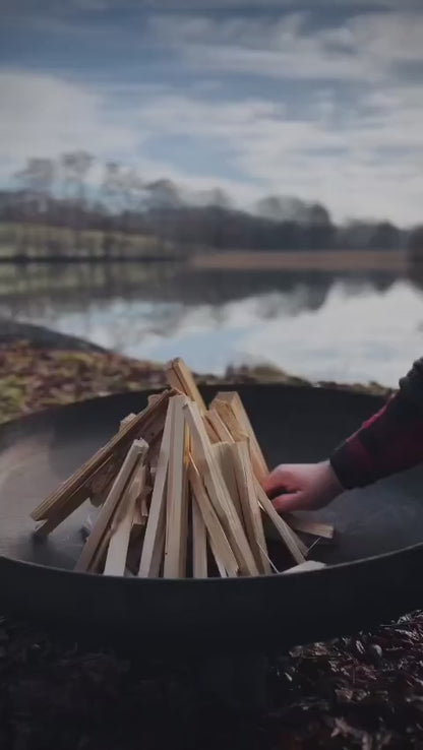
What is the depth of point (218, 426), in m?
1.373
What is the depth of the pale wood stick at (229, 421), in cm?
143.0
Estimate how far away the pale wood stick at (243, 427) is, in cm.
144.4
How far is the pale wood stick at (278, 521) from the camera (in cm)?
130.1
